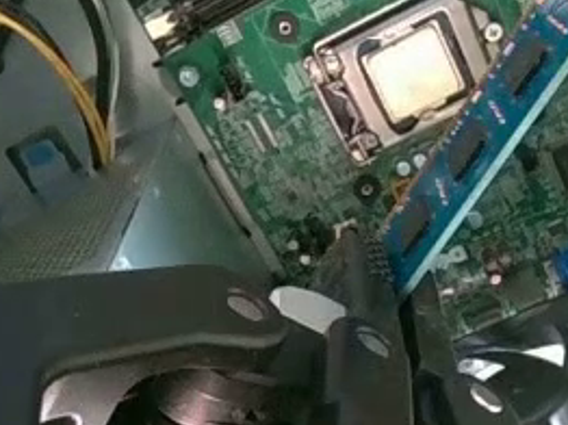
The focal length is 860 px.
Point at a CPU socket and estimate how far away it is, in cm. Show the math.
Pixel: (393, 74)
Endpoints: (327, 109), (482, 27)
Span in the image = √((482 - 327)² + (109 - 27)²) = 175 px
Physical span ≈ 6.8 cm
Depth = focal length · physical span / span in the image = 860 · 6.8 / 175 = 33.4 cm
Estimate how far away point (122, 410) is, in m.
0.115
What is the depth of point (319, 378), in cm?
11.6
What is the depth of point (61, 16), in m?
0.340
